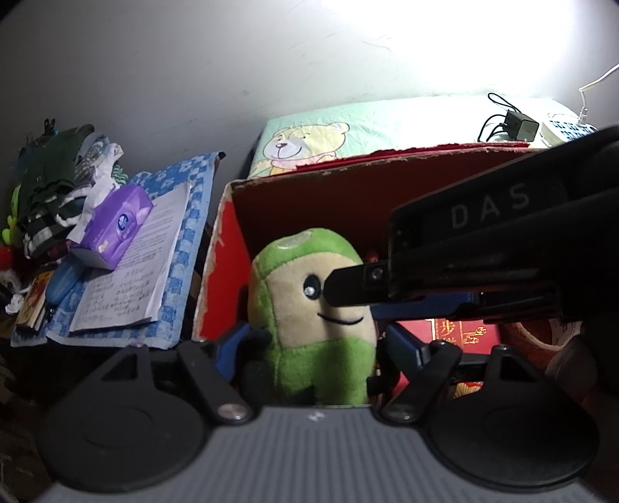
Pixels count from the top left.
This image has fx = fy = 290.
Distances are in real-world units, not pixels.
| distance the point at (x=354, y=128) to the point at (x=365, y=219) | 32.9 centimetres |
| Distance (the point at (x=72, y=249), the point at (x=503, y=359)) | 55.7 centimetres |
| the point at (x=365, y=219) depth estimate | 21.1 centimetres |
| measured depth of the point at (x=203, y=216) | 43.3 centimetres |
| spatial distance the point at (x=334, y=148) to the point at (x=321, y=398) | 39.3 centimetres |
